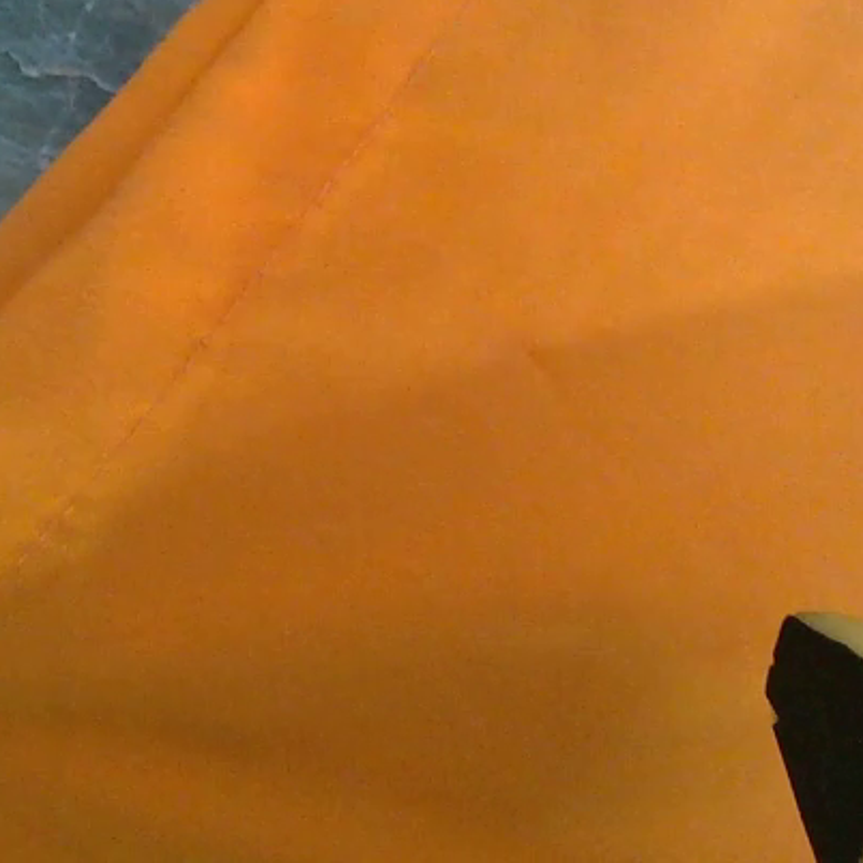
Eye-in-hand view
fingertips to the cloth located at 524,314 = 0.060 m.
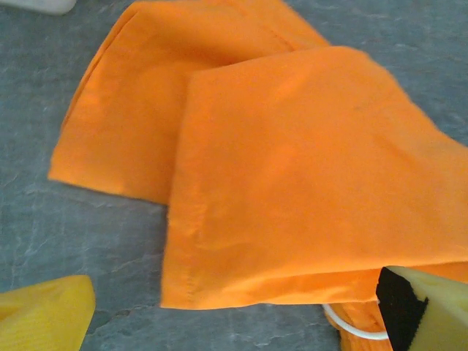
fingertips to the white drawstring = 0.204 m.
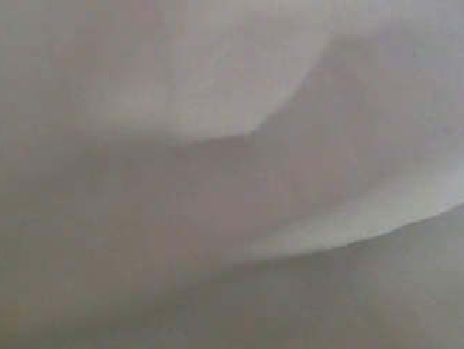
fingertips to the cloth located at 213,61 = 0.047 m.
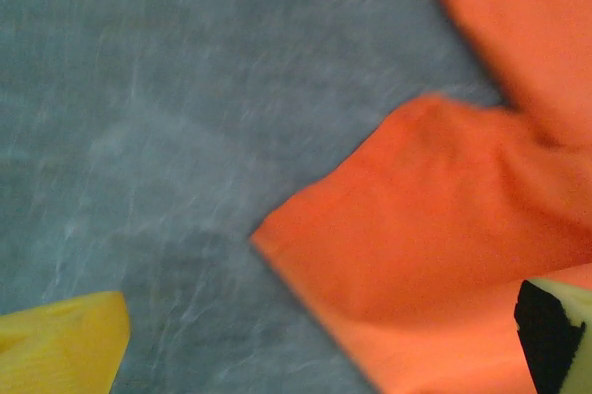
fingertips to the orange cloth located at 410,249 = 0.134 m.
